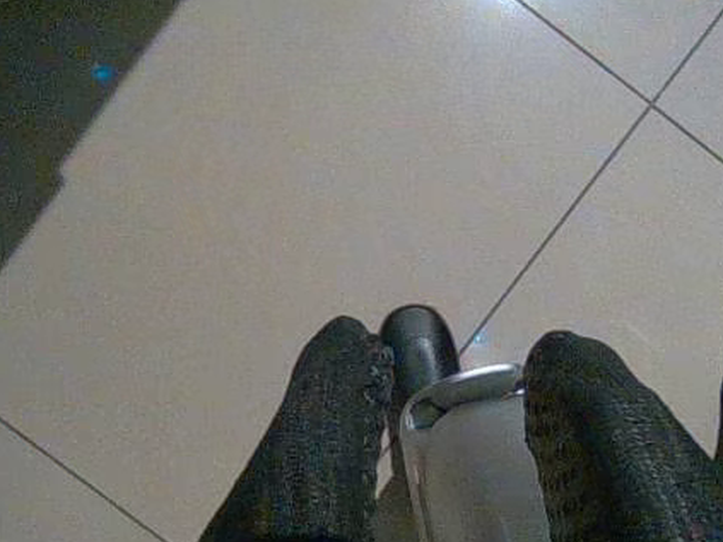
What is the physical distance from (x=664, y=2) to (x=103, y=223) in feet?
1.737

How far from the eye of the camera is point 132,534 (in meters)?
0.615

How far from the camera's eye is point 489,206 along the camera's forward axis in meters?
0.607

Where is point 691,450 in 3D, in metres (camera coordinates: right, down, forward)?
(0.034, 0.019, 0.068)

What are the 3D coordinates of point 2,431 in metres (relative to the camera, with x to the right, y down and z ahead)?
(-0.323, 0.145, 0.622)

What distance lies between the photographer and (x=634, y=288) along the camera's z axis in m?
0.600

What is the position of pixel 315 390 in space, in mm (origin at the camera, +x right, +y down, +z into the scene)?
(-5, 14, 79)

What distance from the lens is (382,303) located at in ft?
2.002

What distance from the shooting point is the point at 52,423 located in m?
0.621

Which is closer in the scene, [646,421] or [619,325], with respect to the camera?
[646,421]

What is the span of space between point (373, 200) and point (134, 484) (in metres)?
0.334

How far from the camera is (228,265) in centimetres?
61.6

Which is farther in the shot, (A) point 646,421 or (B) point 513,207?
(B) point 513,207

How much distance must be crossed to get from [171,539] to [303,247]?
29.0 centimetres

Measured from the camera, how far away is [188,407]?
616 mm

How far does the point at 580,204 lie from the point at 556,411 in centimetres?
55.6

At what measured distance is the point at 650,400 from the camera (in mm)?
75

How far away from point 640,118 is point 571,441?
1.953ft

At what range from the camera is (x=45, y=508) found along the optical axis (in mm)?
619

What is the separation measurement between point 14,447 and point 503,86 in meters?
0.542

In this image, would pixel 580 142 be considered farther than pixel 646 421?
Yes
